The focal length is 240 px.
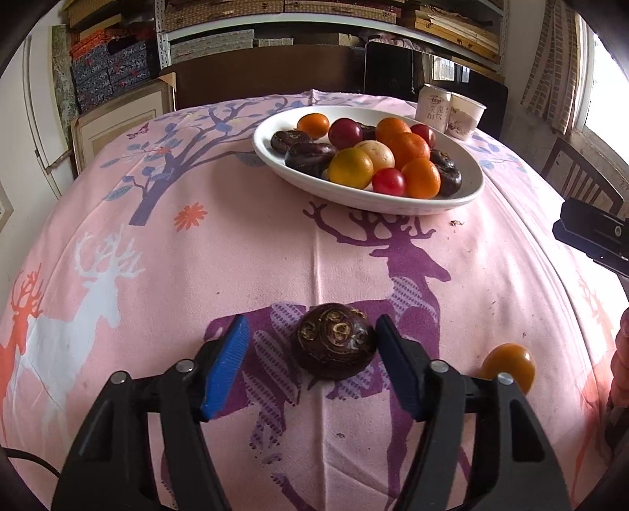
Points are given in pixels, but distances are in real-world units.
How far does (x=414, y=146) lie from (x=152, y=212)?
0.856ft

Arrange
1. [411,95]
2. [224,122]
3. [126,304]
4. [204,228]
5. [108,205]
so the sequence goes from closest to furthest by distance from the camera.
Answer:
[126,304]
[204,228]
[108,205]
[224,122]
[411,95]

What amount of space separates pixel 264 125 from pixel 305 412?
0.271 meters

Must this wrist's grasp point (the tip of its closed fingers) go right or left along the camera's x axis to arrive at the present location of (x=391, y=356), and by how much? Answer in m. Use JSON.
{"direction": "right", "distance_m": 0.033}

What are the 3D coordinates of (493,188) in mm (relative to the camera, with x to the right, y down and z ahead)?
(244, -94, 245)

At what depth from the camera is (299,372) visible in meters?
0.114

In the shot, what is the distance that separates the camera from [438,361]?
2.85 inches

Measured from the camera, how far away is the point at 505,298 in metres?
0.142

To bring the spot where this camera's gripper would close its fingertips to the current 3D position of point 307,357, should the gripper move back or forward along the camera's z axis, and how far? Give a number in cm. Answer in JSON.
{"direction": "back", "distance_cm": 2.9}

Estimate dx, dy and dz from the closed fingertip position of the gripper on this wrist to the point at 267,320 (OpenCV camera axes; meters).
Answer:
(-0.025, 0.001, 0.002)

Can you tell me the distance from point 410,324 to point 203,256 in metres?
0.145

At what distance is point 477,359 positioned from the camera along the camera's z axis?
114 millimetres

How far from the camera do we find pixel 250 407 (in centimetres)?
10.1

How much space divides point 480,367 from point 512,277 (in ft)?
0.322

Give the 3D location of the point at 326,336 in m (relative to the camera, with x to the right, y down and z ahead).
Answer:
(0.007, 0.034, 0.101)

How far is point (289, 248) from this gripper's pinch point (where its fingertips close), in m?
0.058

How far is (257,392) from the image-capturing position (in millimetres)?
107

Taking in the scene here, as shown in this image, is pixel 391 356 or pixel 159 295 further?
pixel 159 295

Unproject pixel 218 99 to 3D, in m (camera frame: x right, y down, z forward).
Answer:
(-0.417, -0.719, 0.861)

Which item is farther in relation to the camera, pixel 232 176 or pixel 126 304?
pixel 232 176

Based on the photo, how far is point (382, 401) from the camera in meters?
0.104

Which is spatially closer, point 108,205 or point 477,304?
point 477,304

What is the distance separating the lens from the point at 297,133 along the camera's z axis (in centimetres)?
23.6

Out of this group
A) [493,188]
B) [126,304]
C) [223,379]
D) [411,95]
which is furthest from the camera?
[411,95]

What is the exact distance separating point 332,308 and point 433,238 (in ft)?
0.398

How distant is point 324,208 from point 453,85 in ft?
7.768

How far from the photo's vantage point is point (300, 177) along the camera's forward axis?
0.165m
